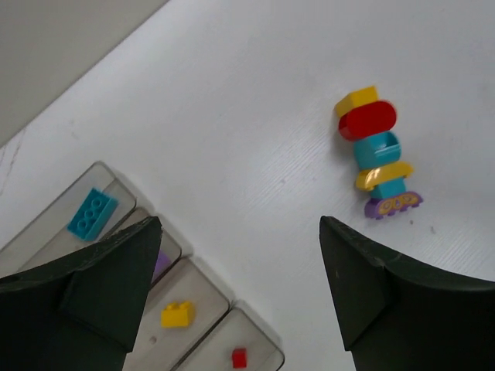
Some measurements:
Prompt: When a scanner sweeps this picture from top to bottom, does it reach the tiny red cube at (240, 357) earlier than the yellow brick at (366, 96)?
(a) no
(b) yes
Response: a

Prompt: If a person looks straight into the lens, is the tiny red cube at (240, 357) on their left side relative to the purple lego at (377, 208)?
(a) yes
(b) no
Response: b

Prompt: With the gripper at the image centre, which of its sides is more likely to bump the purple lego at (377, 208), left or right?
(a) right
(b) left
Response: a

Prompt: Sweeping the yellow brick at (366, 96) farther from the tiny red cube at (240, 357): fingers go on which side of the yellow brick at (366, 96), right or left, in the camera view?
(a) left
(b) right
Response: a

